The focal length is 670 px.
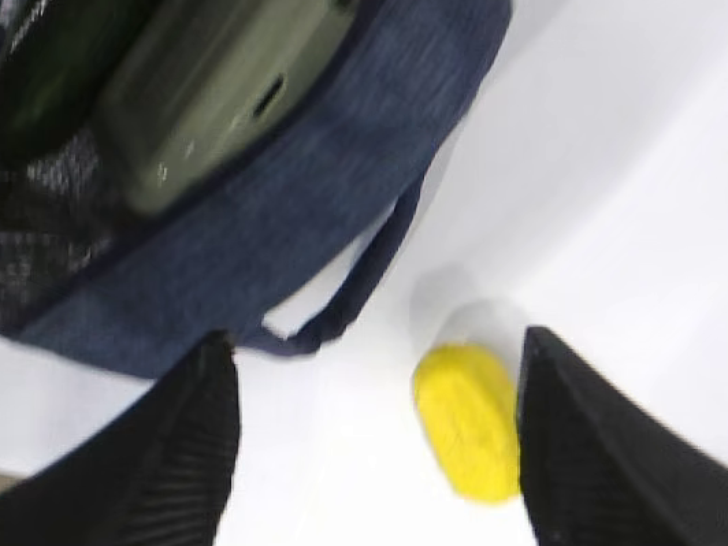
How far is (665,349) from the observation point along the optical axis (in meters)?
0.255

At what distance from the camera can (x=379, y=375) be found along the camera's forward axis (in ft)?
1.029

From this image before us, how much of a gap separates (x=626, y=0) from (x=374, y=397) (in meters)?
0.201

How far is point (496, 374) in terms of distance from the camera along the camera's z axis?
27.3cm

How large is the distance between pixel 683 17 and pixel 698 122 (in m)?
0.041

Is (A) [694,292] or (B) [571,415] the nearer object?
(B) [571,415]

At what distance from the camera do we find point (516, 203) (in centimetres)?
28.2

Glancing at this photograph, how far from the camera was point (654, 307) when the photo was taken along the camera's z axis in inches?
10.10

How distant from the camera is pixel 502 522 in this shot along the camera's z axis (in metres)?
0.286

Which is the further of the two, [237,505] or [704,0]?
[237,505]

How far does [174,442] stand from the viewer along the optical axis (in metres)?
0.090

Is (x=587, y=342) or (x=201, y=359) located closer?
(x=201, y=359)

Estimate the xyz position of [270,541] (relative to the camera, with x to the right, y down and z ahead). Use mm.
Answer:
(-46, 132, 342)

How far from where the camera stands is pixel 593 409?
9.0 centimetres

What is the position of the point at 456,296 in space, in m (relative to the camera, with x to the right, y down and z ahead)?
(0.041, 0.010, 0.296)

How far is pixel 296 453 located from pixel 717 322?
19.8 cm
